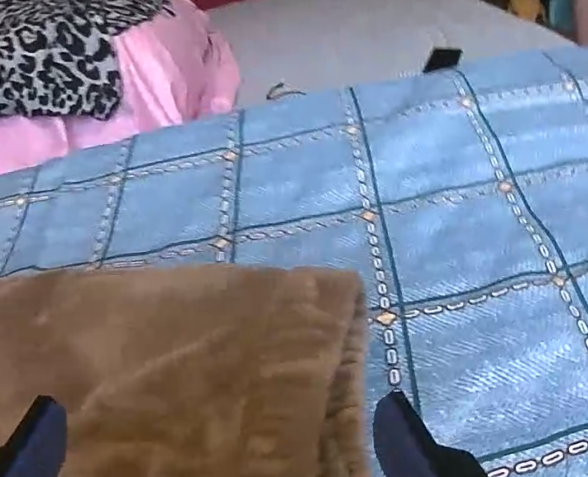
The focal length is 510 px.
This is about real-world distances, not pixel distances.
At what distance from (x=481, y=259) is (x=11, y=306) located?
32.8 centimetres

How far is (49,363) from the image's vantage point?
240mm

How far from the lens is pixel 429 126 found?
48.9cm

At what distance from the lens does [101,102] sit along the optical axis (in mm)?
890

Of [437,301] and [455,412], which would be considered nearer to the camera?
[455,412]

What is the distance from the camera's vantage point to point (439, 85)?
0.535 m

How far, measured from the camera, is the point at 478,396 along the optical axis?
0.879ft

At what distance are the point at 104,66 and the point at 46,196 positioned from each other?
0.451 meters

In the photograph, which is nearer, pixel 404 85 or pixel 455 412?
pixel 455 412

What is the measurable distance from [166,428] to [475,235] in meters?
0.281

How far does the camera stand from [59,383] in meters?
0.228

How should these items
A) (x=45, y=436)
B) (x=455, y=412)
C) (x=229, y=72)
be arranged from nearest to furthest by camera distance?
(x=45, y=436) → (x=455, y=412) → (x=229, y=72)

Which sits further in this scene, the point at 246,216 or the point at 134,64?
the point at 134,64

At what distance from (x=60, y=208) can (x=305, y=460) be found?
44.3cm

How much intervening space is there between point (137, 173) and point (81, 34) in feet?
1.727

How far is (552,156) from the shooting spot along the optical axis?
1.407 ft

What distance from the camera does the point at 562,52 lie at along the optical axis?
544 mm

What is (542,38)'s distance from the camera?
1243 millimetres

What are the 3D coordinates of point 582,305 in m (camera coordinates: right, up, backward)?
(0.196, -0.041, -0.299)

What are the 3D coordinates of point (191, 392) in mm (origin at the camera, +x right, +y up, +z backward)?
(-42, -65, -203)

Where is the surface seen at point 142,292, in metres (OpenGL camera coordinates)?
(-0.082, -0.029, -0.266)

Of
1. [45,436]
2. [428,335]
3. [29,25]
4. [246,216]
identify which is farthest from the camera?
[29,25]

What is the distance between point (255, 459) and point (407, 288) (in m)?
0.206
